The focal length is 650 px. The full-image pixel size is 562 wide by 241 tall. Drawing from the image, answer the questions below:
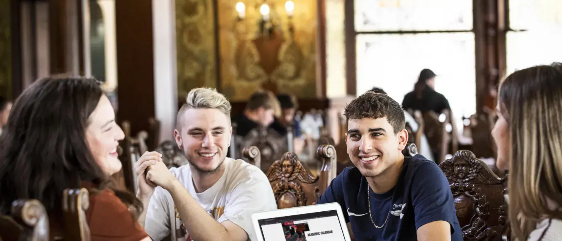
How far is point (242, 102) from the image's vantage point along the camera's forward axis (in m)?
9.42

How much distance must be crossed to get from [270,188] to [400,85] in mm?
7631

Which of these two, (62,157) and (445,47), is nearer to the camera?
(62,157)

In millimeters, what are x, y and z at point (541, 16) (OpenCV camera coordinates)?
(3752, -1495, 9330)

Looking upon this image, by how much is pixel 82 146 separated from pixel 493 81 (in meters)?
8.77

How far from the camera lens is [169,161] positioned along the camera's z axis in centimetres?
299

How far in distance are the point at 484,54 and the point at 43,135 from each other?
347 inches

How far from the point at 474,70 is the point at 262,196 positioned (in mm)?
8049

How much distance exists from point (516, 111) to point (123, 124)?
441 cm

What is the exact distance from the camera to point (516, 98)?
153 centimetres

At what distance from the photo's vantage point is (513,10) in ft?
31.2

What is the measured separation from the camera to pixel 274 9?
9401 mm

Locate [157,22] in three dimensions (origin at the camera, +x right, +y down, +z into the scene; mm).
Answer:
(-1082, -864, 5697)

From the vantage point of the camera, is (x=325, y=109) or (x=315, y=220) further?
(x=325, y=109)

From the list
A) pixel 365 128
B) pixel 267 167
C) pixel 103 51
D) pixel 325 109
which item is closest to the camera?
pixel 365 128

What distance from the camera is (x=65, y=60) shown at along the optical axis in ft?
21.8

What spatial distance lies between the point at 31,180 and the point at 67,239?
0.23m

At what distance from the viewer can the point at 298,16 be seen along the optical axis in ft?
30.6

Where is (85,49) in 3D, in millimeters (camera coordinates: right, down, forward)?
(-2063, -752, 6861)

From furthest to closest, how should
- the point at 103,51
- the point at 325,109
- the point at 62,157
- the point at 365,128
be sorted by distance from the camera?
the point at 103,51 > the point at 325,109 > the point at 365,128 > the point at 62,157

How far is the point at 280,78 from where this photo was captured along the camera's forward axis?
31.3 ft

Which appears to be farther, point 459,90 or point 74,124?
point 459,90

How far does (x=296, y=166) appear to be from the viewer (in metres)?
2.47
